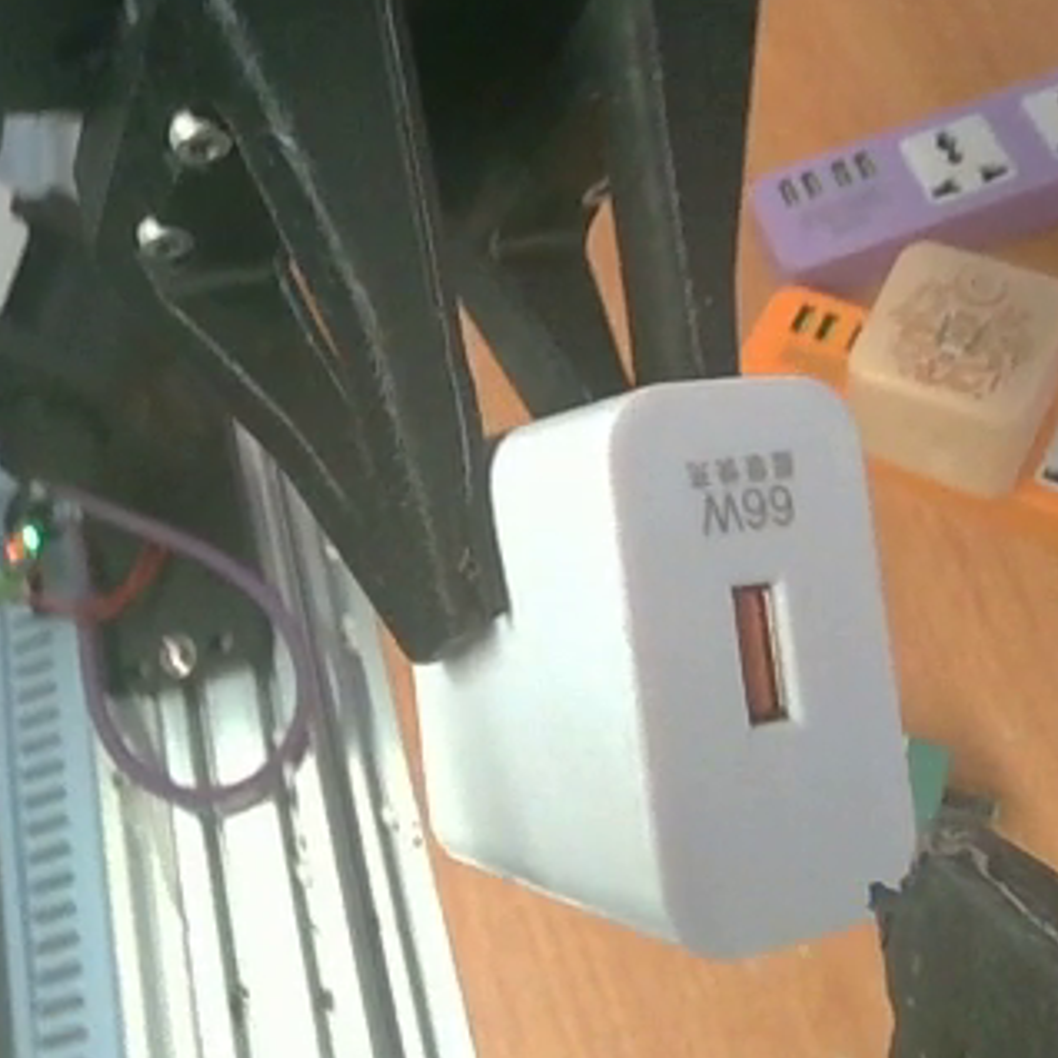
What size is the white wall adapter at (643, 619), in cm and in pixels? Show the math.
Physical size ≈ 4.7 cm
Edge pixels: (612, 401), (690, 945)
Size in the image = √((690 - 612)² + (945 - 401)²) = 550 px
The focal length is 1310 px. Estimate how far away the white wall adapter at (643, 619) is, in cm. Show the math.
Depth = focal length × physical size / size in the image = 1310 × 4.7 / 550 = 11.2 cm
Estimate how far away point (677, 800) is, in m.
0.11
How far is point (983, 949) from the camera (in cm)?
8.0
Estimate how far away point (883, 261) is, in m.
0.51
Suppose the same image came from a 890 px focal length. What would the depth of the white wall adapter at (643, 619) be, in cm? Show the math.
Depth = focal length × physical size / size in the image = 890 × 4.7 / 550 = 7.6 cm
